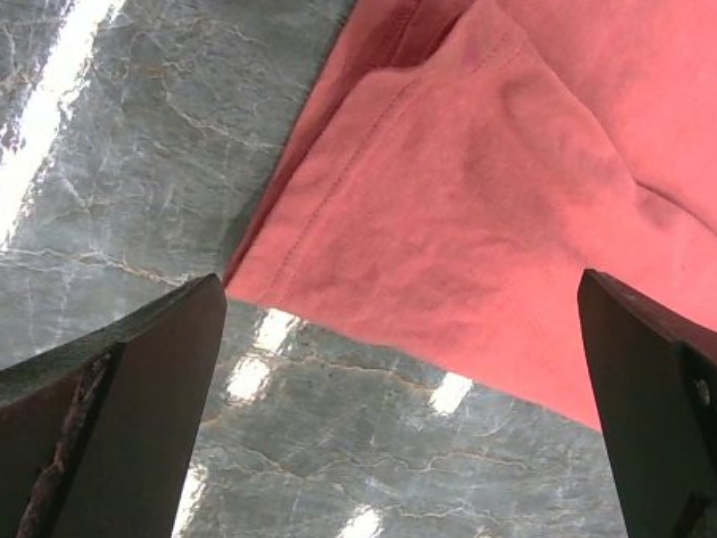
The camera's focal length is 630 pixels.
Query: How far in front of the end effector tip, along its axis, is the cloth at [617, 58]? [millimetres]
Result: ~116mm
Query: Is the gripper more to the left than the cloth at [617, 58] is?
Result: yep
